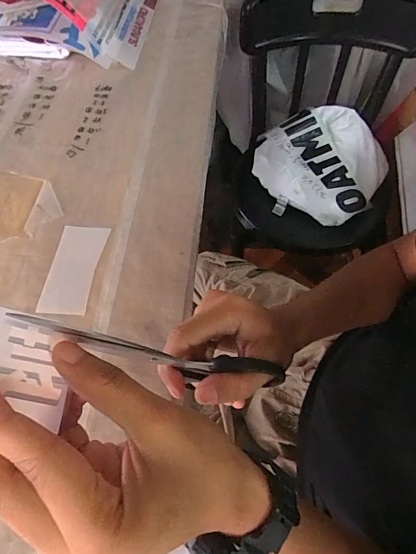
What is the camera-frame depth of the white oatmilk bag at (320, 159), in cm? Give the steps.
Edges: (272, 211), (381, 147)
Actual size across the line of sight ≈ 30.7 cm
Size in pixels = sqrt((381 - 272)^2 + (211 - 147)^2) = 126 px
Focal length ≈ 350 px
Depth = focal length * actual size / size in pixels = 350 * 30.7 / 126 = 85.3 cm
